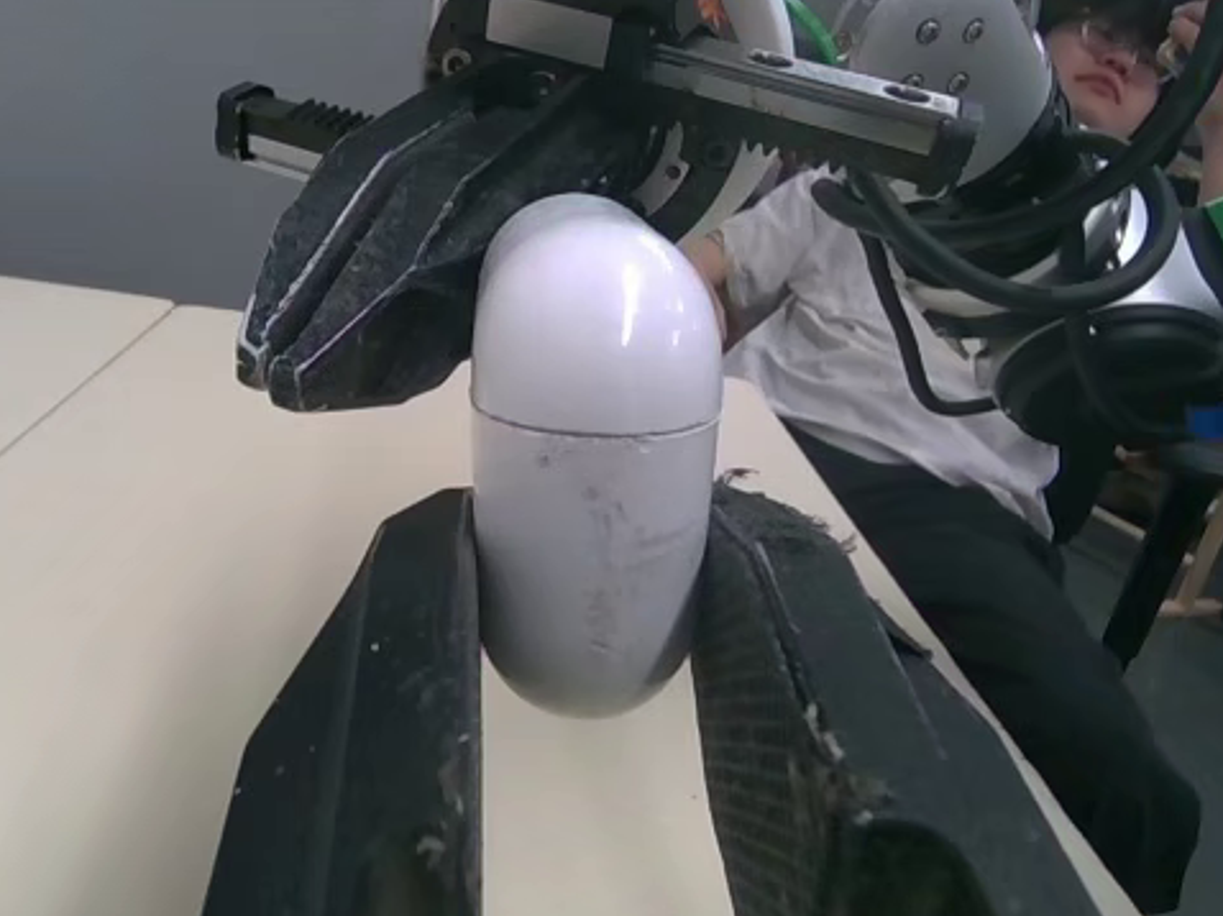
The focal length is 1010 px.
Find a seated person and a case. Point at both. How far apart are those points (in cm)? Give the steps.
Seated person: pixel (820, 344), depth ~ 100.6 cm
Case: pixel (597, 459), depth ~ 7.8 cm
Offset across the image ~ 32.4 cm
Depth offset = 100.6 - 7.8 = 92.8 cm
Straight-line distance = sqrt(offset across the image**2 + depth offset**2) = sqrt(32.4**2 + 92.8**2) = 98.3 cm
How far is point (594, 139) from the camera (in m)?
0.137
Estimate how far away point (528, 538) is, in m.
0.081
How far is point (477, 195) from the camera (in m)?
0.109
